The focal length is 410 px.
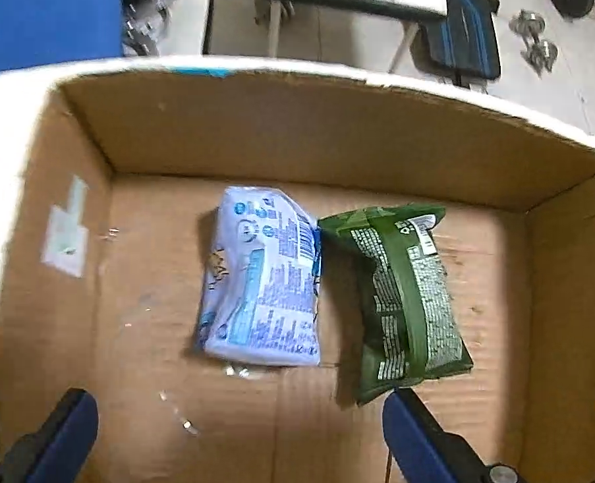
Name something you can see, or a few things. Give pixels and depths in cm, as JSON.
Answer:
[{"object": "blue-and-white packet", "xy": [262, 280], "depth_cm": 20.4}, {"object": "green packet", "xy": [407, 306], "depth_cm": 21.0}, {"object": "cardboard box", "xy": [572, 333], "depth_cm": 22.9}]

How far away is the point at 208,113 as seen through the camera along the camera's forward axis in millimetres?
187

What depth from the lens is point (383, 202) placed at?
0.888 ft

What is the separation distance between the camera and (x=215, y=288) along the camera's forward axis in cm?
22.3

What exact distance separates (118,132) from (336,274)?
15.6 cm

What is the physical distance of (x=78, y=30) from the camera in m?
0.50

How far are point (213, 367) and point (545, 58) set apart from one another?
1.66m

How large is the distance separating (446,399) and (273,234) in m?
0.16

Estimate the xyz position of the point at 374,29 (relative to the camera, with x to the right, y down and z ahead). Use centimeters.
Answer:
(27.5, -70.1, 119.7)

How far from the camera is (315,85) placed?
17.0cm

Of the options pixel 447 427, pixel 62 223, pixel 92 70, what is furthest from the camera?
pixel 447 427

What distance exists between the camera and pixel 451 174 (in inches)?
9.53

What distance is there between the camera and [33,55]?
0.49m

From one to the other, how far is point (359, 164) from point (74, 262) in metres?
0.17

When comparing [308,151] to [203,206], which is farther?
[203,206]

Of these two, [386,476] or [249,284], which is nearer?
[249,284]

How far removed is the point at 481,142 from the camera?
0.21m

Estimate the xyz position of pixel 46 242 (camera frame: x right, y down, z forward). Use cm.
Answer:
(-11.6, -0.1, 16.2)
